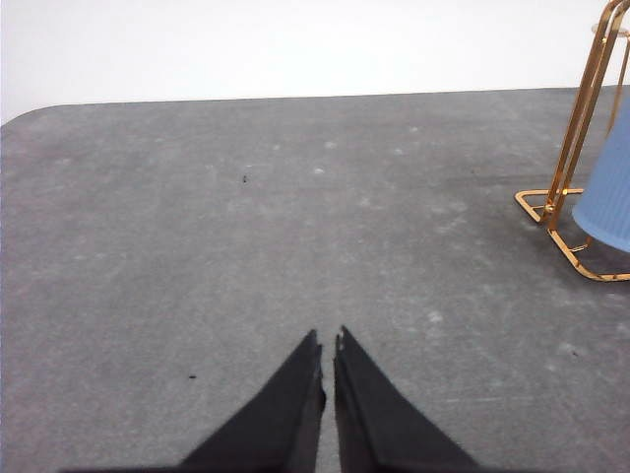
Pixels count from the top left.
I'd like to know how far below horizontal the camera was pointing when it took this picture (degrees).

33°

